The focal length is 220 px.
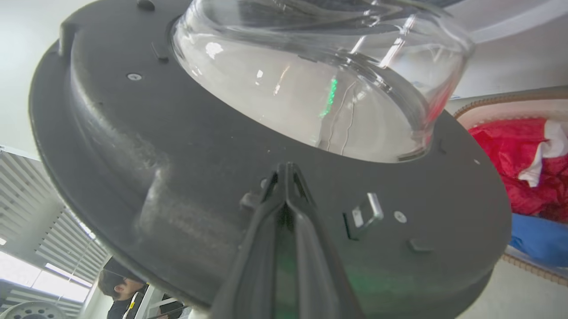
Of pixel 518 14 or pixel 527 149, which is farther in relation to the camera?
pixel 527 149

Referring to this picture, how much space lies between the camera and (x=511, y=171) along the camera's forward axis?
362mm

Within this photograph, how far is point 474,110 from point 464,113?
1.7cm

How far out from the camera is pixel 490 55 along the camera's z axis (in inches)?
13.18

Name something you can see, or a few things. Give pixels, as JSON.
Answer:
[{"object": "metal latch hook", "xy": [368, 212]}, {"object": "person", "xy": [117, 288]}]

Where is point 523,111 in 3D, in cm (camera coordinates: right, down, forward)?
(39.4, -7.4, 33.8)

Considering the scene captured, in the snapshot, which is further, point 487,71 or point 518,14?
point 487,71

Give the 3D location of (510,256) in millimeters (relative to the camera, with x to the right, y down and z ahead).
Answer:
(326, 143, 293)

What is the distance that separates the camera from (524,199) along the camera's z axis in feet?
1.096

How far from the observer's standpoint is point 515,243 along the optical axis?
28.5 cm

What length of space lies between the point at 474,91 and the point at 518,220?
323mm

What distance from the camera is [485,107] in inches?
14.93

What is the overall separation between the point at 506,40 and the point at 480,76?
0.433 ft

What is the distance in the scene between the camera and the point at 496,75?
38.7 cm

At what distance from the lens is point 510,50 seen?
307mm

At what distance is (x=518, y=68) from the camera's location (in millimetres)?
342

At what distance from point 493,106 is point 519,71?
0.225ft
